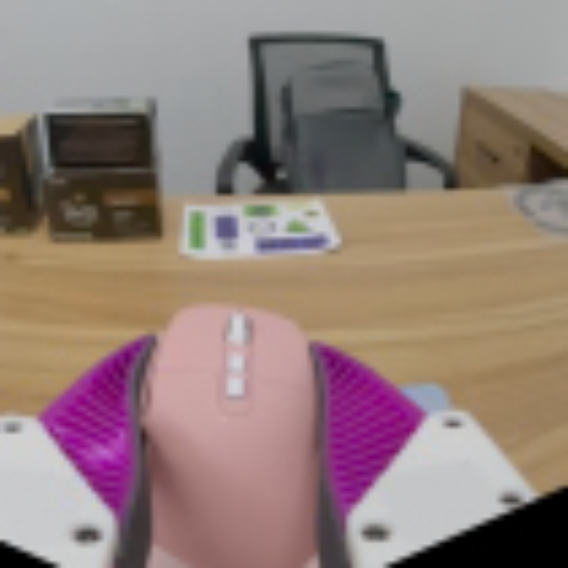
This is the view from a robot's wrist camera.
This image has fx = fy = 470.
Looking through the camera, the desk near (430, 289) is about 1.8 feet away.
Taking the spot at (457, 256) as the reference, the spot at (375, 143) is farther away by 2.1 feet.
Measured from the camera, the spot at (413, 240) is 2.0 feet away.
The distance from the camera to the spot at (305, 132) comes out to 3.9 feet.
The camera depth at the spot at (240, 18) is 5.0 feet.
